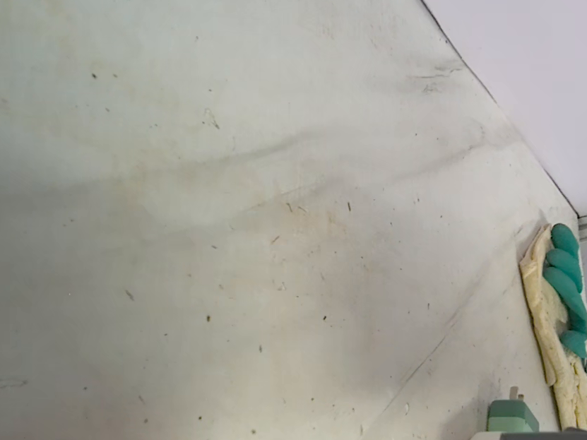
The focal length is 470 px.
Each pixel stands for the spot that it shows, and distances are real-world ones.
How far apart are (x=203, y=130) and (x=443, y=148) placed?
0.20m

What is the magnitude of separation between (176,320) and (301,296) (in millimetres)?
55

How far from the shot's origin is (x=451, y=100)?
0.35m

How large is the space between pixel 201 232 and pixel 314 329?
0.193 feet

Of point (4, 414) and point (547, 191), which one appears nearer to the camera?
point (4, 414)

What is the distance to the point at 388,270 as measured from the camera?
24.3 centimetres

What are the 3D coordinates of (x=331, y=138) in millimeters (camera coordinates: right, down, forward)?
(20, -35, 232)

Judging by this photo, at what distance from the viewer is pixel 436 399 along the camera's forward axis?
251 millimetres

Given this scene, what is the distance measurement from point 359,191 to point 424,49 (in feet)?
0.48

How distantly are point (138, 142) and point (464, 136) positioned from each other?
0.27 m

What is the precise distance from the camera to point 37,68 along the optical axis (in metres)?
0.15

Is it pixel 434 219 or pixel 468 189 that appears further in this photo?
pixel 468 189

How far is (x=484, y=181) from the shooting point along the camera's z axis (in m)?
0.38

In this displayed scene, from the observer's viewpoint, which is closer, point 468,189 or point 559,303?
point 468,189

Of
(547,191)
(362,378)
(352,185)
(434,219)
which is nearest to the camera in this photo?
(362,378)

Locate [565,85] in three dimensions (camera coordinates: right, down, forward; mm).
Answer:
(259, -122, 430)

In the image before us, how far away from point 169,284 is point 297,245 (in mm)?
58

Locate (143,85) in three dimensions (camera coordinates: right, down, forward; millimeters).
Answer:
(-42, -36, 167)

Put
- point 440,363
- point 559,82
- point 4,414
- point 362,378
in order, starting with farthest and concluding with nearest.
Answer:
point 559,82 > point 440,363 > point 362,378 > point 4,414

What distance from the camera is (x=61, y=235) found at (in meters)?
0.14

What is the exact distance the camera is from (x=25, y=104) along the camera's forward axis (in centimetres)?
14.1

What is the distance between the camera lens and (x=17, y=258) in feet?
0.43

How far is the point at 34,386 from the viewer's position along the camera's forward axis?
0.409 feet
